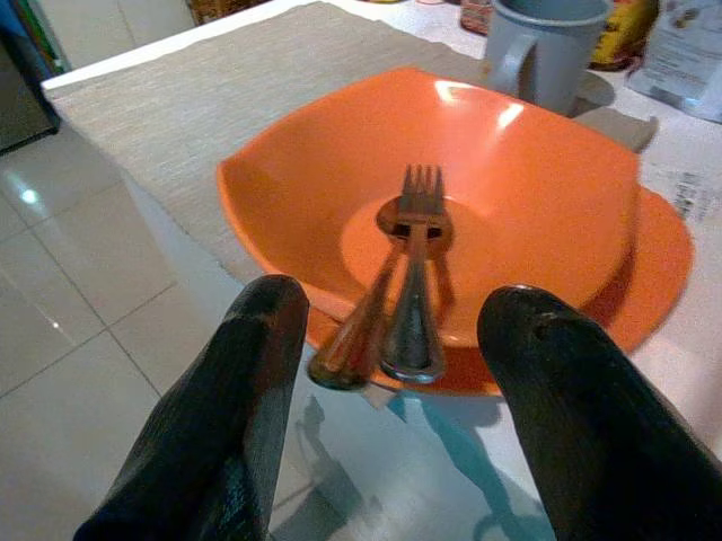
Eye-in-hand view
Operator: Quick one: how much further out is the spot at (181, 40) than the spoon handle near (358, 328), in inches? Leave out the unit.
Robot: 13.1
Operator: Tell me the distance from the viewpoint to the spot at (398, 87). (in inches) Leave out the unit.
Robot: 10.7
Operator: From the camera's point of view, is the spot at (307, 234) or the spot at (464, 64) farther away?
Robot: spot at (464, 64)
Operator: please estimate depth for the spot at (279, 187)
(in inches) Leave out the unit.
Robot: 9.1
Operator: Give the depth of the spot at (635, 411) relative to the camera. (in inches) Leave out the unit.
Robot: 2.4
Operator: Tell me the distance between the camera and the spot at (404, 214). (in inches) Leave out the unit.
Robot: 9.7
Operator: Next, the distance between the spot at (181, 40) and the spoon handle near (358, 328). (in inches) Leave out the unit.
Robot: 18.2
